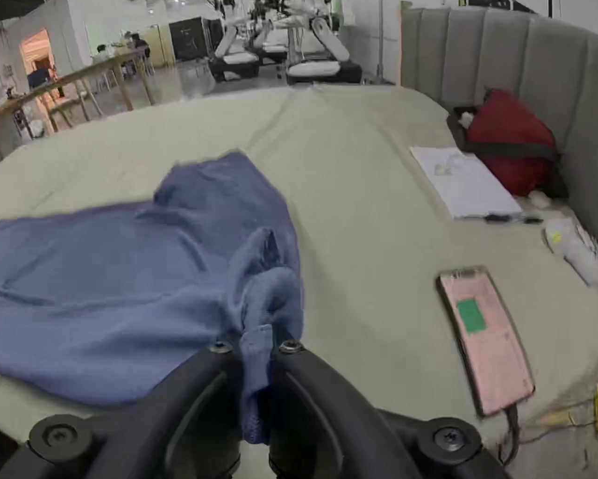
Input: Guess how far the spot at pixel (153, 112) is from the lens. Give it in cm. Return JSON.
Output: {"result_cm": 84.4}
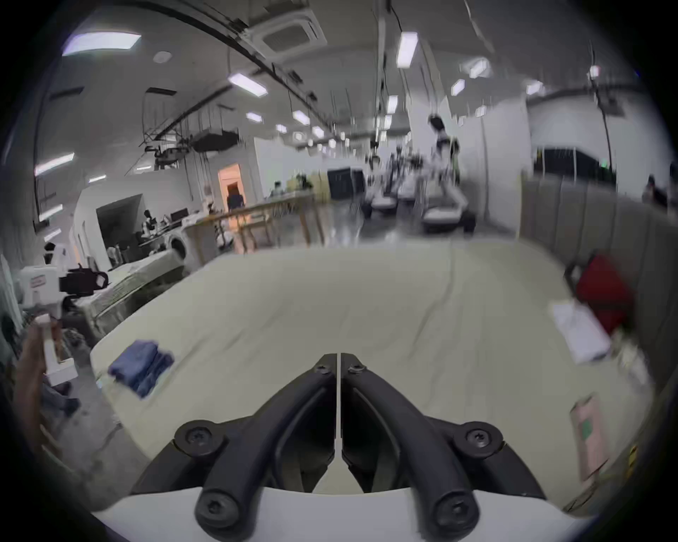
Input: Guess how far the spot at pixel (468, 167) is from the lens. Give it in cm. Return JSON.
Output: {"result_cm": 281.9}
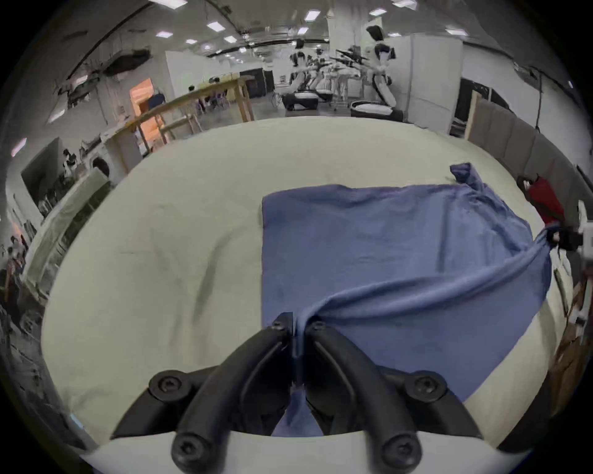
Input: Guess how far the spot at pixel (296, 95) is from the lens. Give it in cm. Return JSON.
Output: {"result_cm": 262.1}
